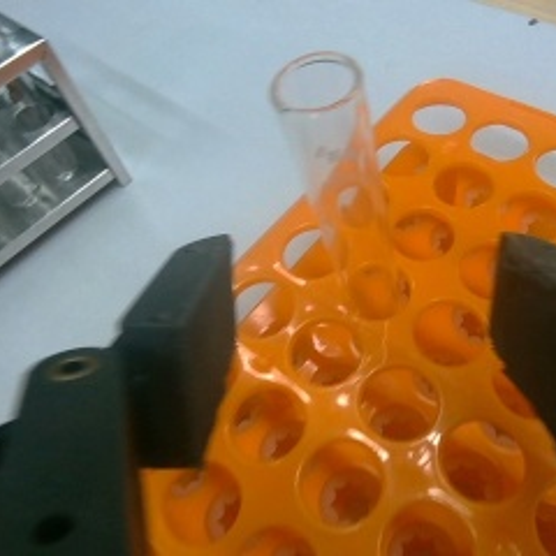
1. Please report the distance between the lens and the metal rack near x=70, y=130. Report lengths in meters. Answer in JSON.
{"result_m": 0.206}
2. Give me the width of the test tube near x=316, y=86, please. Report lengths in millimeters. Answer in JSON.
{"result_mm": 14}
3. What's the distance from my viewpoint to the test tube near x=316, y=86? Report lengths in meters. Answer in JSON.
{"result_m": 0.083}
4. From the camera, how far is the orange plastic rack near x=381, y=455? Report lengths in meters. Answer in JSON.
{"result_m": 0.114}
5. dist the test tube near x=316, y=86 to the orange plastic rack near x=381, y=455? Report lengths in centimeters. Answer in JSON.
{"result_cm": 7.9}
